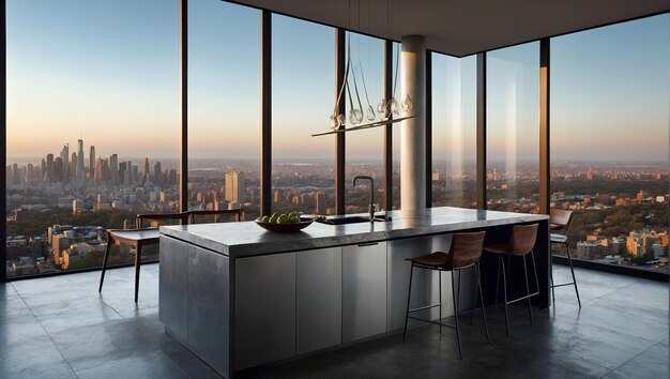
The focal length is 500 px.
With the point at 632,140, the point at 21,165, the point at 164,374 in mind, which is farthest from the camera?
the point at 632,140

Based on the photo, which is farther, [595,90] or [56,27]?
[595,90]

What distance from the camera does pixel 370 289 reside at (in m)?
3.64

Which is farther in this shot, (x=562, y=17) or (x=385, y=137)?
(x=385, y=137)

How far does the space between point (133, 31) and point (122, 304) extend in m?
3.18

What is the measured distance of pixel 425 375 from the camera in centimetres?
309

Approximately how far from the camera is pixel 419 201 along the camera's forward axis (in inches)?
259

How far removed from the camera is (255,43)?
20.1 feet

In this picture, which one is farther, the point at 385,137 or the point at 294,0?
the point at 385,137

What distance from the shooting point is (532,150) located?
276 inches

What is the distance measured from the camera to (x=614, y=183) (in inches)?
245

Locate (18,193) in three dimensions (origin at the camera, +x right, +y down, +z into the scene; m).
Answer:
(-3.24, 0.04, 5.15)

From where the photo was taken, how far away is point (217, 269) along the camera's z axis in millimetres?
3004

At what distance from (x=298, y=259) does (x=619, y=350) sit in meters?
2.35

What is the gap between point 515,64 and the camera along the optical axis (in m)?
7.21

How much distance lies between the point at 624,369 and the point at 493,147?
4693 millimetres

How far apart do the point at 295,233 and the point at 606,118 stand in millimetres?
4866

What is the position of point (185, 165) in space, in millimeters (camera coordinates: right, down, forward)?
(-1728, -279, 5824)

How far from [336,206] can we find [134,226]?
8.47ft

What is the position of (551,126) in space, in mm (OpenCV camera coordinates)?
(2922, -844, 6785)

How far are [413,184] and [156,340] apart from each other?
12.9 ft

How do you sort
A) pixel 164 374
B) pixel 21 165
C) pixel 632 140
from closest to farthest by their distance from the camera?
pixel 164 374, pixel 21 165, pixel 632 140

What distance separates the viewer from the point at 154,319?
4.04 meters
